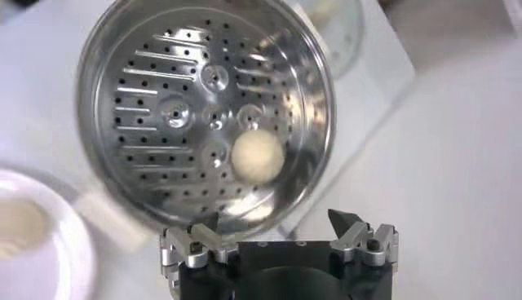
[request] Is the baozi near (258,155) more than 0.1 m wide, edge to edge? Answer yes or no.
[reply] No
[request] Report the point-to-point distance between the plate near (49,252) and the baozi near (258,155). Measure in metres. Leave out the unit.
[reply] 0.358
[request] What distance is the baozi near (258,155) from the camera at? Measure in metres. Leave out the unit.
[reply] 0.358
